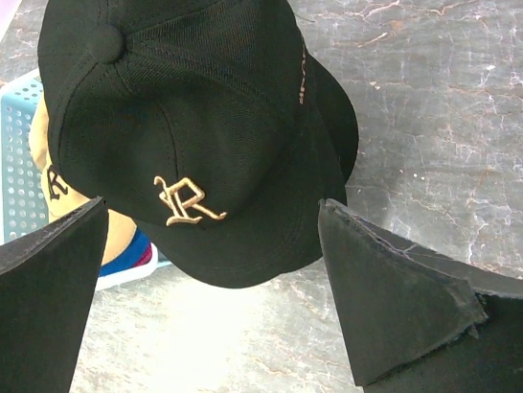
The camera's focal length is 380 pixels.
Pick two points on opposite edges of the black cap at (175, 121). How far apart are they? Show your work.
Real size ~ 16.6 cm
Edges: (72, 186), (302, 42)
Size in pixels = sqrt((302 - 72)**2 + (186 - 42)**2) = 271 px
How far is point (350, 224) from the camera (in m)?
0.116
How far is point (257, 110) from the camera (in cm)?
19.1
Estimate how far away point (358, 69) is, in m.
0.422
